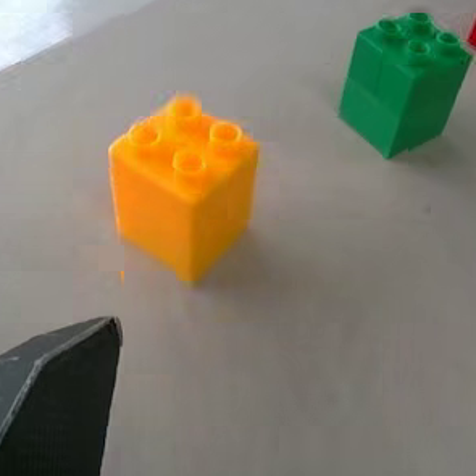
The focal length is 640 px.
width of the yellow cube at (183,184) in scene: 5.0 centimeters
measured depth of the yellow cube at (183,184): 17.6 centimeters
